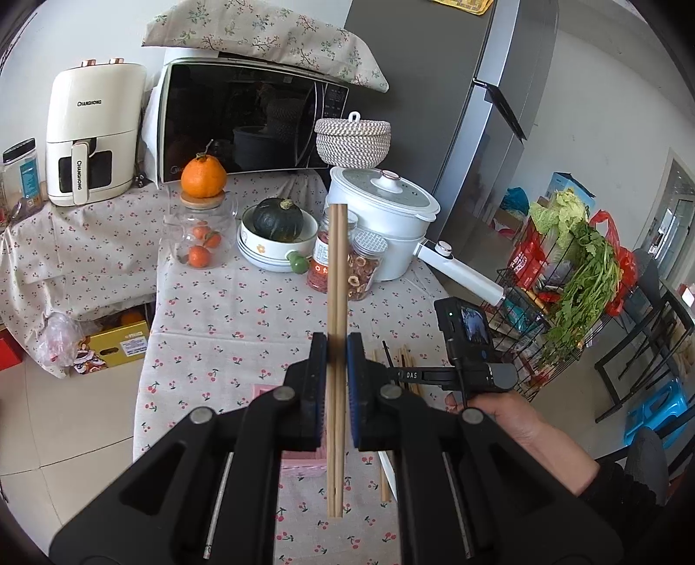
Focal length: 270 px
Q1. Checking: how far is the spot at pixel (523,161) from the table at (226,313)?
A1. 290.5 centimetres

Q2. Checking: how far is the grey fridge at (474,131) from the woven basket at (353,141)?
A2. 34.0 centimetres

Q3. Checking: how far is the white pot at (382,226) from the microwave at (243,126)?
A3. 35.7 centimetres

Q4. Checking: how far is the spot at pixel (301,501) from the bowl at (274,252)?
A4. 37.9 centimetres

Q5. Checking: how far is the spot at pixel (381,216) from the spot at pixel (138,309)?
A5. 60.9 centimetres

